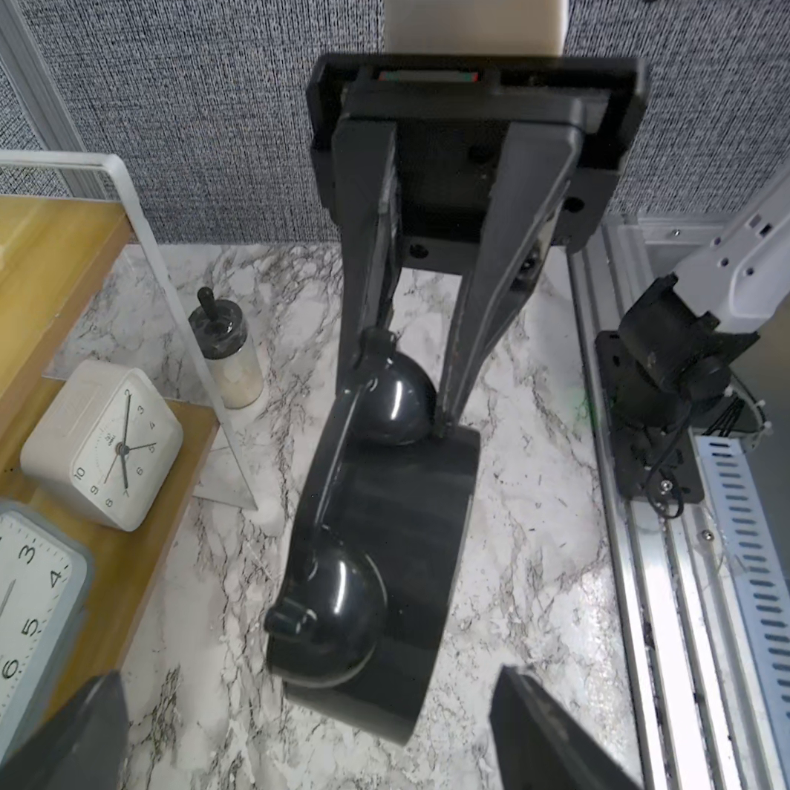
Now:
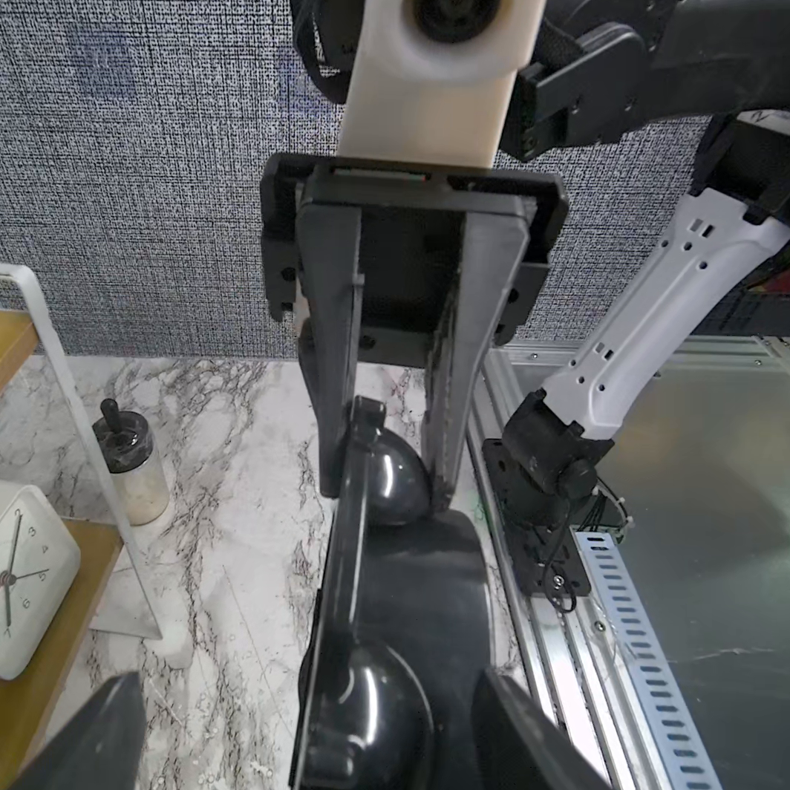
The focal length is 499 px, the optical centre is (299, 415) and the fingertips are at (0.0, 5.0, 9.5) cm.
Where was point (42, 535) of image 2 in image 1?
[149, 413]
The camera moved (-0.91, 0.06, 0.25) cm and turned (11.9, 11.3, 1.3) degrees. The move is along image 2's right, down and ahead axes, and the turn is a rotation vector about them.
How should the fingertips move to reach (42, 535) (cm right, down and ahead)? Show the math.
Match in image 1: (149, 413)
Lens distortion: small
Without the rotation = (149, 413) rotated by (-11.9, -11.3, -1.3) degrees = (29, 528)
Parallax in x = 29 - 42 = -13 px
Pixels from centre = 29 - 299 = -270 px
Depth = (focal length · move right - pixels from centre · move ahead) / parallax = (499 · (-0.91) - (-270) · 0.25) / (-13) = (-454.09 - (-67.5)) / (-13) = -386.59 / (-13) = 29.7 cm
Right of the camera ≈ -15.4 cm
Down from the camera ≈ 6.8 cm
From the fingertips = (right, down, depth) - fingertips = (-15.4, 6.8, 29.7) - (0.0, 5.0, 9.5) = (-15.4, 1.8, 20.2) cm
Between the fingers? no
